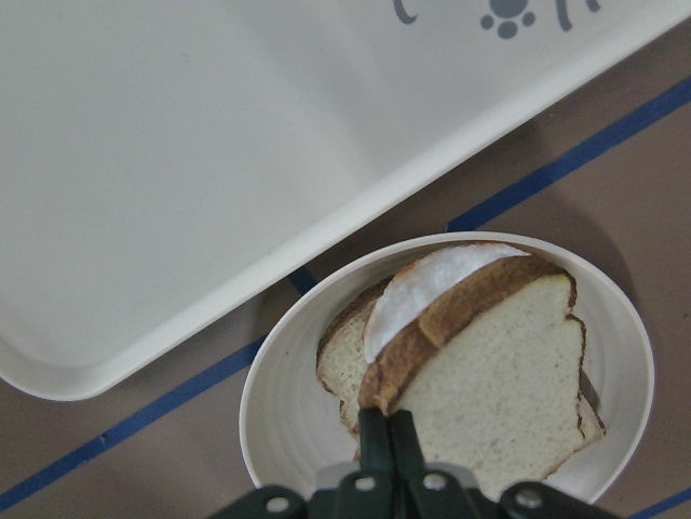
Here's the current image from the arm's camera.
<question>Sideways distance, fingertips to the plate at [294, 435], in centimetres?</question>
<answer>Estimate: 4.0 cm to the left.</answer>
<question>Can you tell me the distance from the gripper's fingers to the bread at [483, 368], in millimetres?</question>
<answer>Around 44 mm to the bread at [483, 368].</answer>
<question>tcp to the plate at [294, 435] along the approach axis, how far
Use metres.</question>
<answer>Around 0.096 m to go.</answer>
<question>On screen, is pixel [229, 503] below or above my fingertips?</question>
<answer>In the image, pixel [229, 503] is below the fingertips.</answer>
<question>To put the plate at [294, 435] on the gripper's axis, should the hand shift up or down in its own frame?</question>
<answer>It's down in the gripper's frame.</answer>
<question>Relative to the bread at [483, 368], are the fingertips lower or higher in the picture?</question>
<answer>In the picture, the fingertips appear lower than the bread at [483, 368].</answer>
